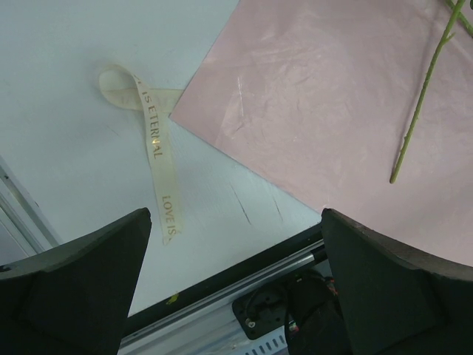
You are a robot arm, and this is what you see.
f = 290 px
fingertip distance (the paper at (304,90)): 23.6 centimeters
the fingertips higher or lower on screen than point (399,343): higher
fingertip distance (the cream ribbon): 20.8 centimeters
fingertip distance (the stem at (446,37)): 37.0 centimeters
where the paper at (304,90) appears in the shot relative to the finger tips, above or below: above
